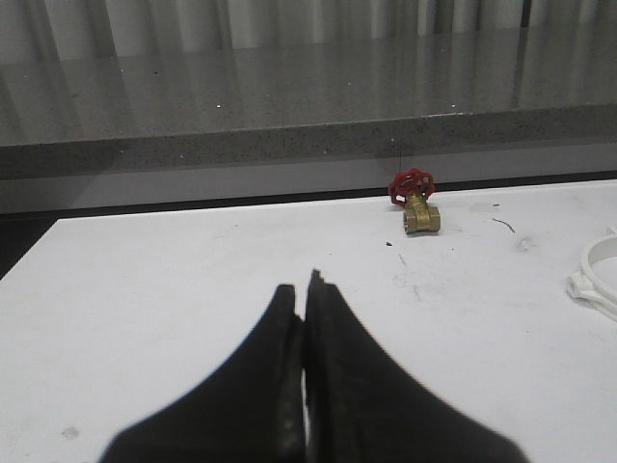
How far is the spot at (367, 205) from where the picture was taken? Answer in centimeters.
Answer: It's roughly 55.4 cm from the lens.
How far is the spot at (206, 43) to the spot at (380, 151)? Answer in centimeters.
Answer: The distance is about 72.7 cm.
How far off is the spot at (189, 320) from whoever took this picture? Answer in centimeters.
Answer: Approximately 39.1 cm.
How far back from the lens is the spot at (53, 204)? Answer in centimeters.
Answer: 58.4 cm.
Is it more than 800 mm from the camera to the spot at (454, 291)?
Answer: No
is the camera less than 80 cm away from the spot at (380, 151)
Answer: Yes
